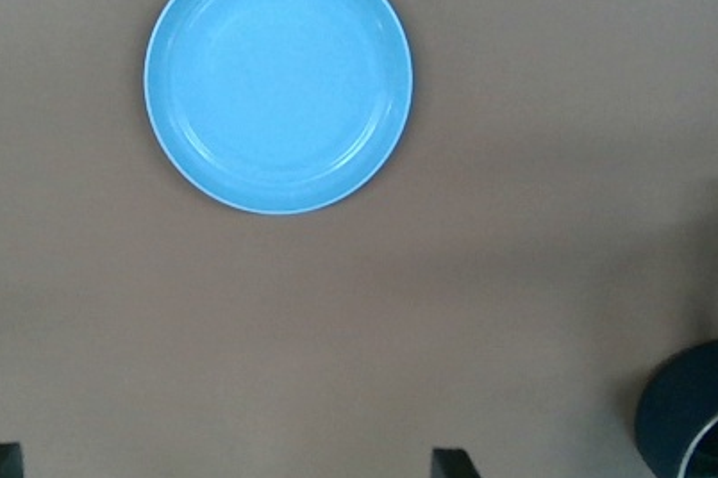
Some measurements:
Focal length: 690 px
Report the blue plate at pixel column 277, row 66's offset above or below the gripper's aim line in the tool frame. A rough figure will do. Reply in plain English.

That's 13 cm up, gripper frame.

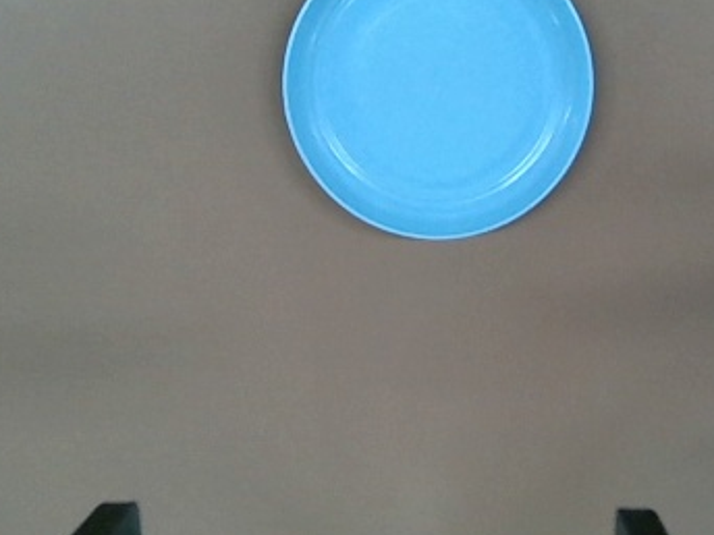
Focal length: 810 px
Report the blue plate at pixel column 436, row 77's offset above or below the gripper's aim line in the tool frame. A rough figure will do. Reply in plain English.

That's 12 cm up, gripper frame.

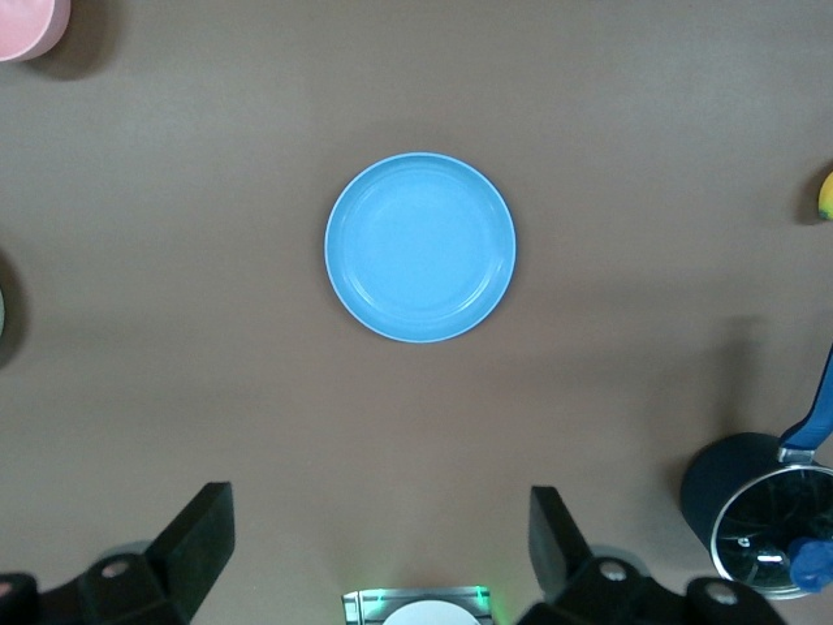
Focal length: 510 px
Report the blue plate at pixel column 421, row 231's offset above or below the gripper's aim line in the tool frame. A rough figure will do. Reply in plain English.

That's 10 cm up, gripper frame.

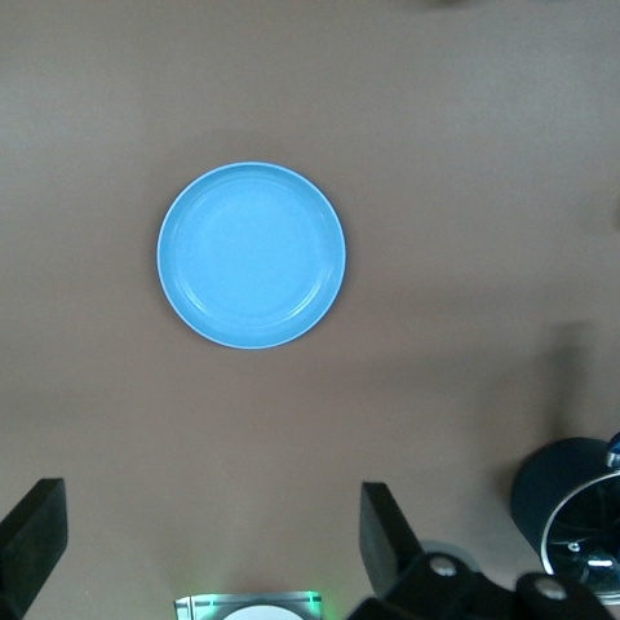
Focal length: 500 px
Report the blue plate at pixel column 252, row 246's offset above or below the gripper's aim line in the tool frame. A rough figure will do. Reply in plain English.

That's 9 cm up, gripper frame.

